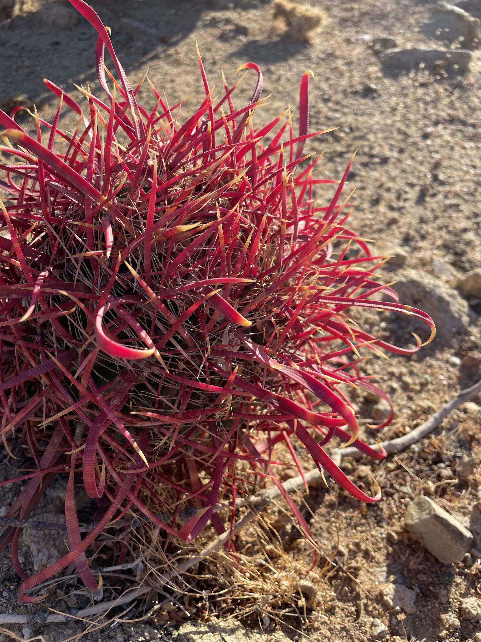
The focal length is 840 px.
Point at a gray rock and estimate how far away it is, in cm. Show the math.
Location: (425, 60)
Endpoints: (379, 58), (470, 60)
Apparent size = √((470 − 379)² + (60 − 58)²) = 91 px
True size ≈ 12.0 cm
Distance = focal length × true size ÷ apparent size = 840 × 12.0 ÷ 91 = 110.8 cm
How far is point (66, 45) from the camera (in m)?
1.05
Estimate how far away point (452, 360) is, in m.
0.80
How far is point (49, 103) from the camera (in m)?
0.95
